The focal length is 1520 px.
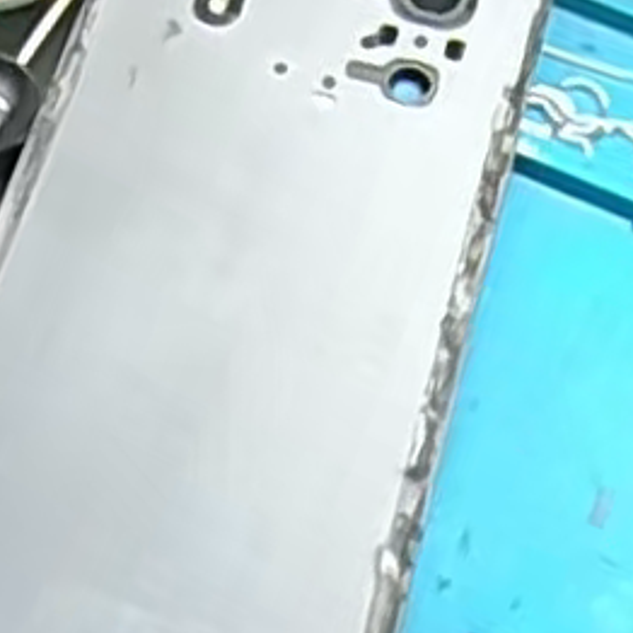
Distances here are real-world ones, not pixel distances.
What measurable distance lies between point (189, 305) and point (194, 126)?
3.2 cm

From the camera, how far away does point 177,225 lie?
0.231 metres

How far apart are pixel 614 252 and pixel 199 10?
7.8cm

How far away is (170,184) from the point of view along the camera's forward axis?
0.235m

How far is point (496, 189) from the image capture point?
0.782 ft

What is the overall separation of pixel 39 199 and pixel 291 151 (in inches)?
1.58

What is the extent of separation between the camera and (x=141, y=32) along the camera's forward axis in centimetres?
24.8

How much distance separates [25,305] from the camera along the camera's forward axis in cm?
22.3

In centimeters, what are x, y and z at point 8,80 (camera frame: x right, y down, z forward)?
(-4.8, -3.7, 23.6)

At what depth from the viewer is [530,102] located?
25.5 cm

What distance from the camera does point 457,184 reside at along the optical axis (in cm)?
23.8

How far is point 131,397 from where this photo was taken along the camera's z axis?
218mm

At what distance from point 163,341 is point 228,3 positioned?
63 mm

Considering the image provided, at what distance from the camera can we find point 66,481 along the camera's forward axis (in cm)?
21.0

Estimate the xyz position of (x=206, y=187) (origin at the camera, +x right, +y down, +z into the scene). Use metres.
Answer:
(-0.017, -0.020, 0.235)

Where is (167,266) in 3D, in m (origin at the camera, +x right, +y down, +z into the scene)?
(-0.022, -0.007, 0.227)
